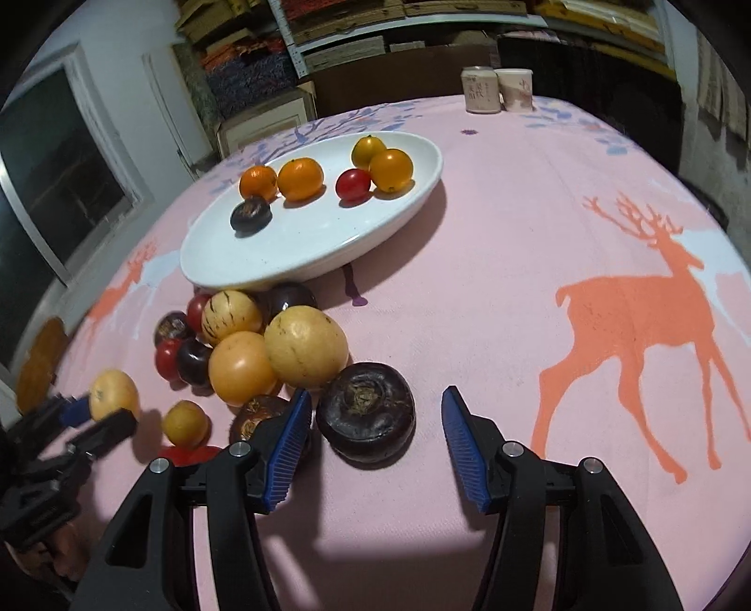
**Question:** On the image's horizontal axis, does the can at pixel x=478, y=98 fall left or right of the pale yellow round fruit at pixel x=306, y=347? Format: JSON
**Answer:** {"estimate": "right"}

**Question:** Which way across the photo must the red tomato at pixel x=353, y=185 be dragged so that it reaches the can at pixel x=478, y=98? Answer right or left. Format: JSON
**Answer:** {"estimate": "right"}

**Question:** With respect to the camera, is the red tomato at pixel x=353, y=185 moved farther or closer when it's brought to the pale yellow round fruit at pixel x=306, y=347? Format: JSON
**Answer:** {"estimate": "closer"}

